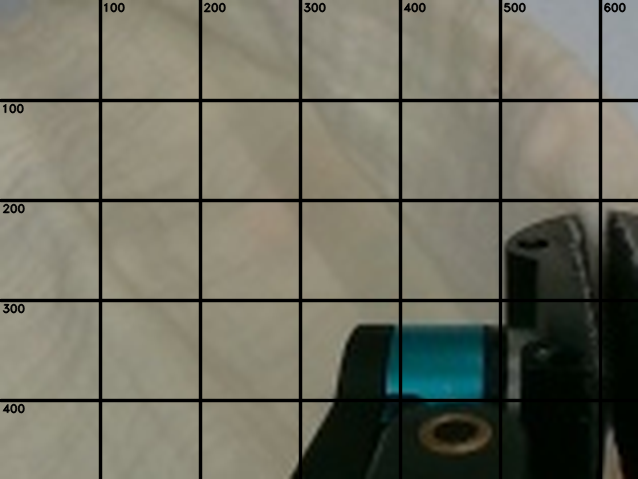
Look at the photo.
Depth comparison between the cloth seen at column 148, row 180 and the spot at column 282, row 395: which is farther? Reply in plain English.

the cloth seen at column 148, row 180

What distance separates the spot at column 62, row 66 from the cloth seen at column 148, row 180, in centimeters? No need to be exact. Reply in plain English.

Approximately 7 centimeters.

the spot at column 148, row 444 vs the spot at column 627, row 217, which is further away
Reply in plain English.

The spot at column 148, row 444 is the farther one.

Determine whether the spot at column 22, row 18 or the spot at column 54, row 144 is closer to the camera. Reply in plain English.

The spot at column 54, row 144 is nearer the lens.

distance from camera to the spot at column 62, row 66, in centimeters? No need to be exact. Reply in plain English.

The camera is 31 centimeters from the spot at column 62, row 66.

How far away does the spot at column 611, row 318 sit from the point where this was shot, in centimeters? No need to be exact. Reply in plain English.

The camera is 10 centimeters from the spot at column 611, row 318.

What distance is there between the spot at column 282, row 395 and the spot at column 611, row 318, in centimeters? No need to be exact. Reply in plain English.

Roughly 11 centimeters.

